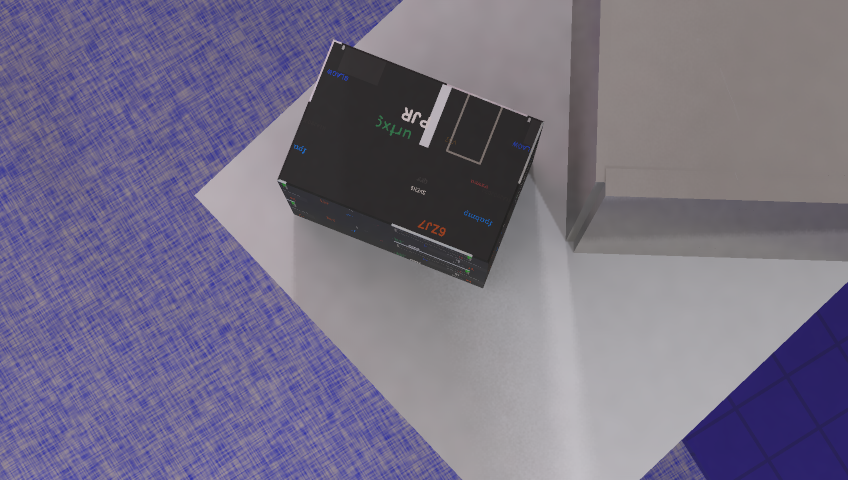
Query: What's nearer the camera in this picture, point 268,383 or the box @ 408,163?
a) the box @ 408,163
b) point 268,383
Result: a
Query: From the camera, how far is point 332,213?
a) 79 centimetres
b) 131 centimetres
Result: b
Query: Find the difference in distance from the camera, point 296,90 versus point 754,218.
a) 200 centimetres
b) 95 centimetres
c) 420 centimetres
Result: b
